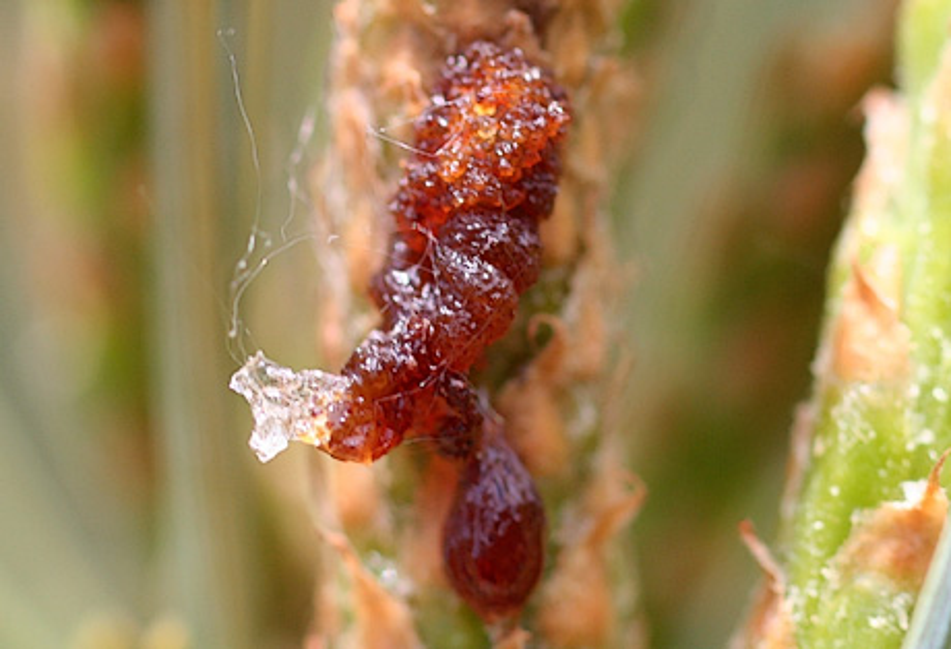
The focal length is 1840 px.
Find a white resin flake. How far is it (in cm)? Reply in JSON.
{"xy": [284, 404], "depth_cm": 3.9}
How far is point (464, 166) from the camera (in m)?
0.041
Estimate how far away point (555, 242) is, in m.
0.043
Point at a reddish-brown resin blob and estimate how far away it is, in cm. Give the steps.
Pixel: (464, 311)
Endpoints: (455, 588), (480, 42)
Size in the image = sqrt((480 - 455)^2 + (588 - 42)^2) = 547 px
Real size: about 1.2 cm
Distance = focal length * real size / size in the image = 1840 * 1.2 / 547 = 4.0 cm
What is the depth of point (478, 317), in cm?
4.1
